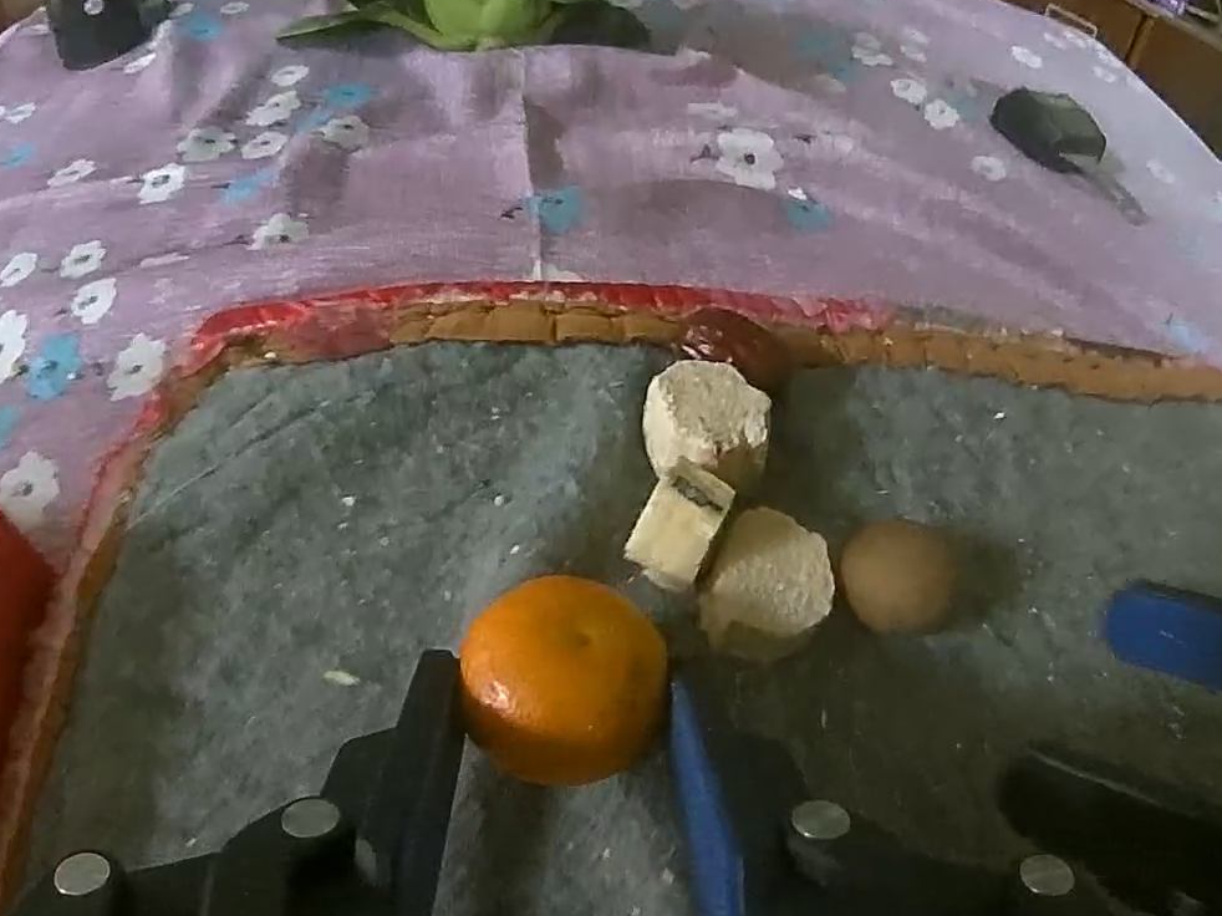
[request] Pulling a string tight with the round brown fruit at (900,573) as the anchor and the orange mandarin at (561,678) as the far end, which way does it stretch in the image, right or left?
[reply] left
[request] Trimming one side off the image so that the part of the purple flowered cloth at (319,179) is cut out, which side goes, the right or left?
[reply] left
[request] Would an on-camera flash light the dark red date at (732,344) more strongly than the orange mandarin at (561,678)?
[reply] no
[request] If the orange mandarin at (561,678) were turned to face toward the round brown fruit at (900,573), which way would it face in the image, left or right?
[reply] right
